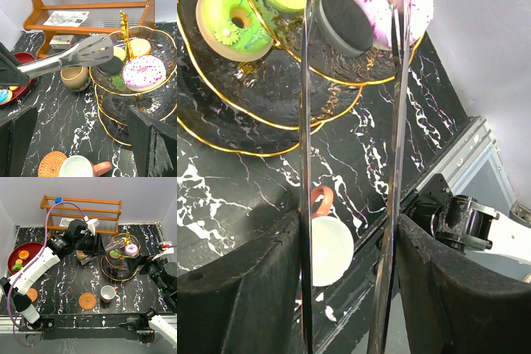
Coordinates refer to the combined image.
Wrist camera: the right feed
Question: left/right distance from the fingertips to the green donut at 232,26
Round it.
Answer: 0.10 m to the left, roughly.

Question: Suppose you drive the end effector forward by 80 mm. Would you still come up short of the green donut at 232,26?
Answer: Yes.

